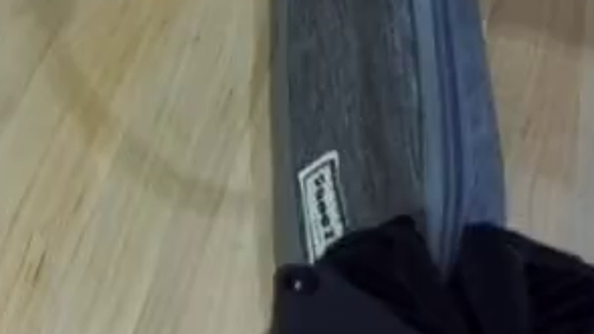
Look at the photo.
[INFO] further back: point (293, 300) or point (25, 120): point (25, 120)
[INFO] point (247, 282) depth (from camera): 0.271 m
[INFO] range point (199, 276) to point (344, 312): 0.146 m
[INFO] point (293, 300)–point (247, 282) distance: 0.139 m
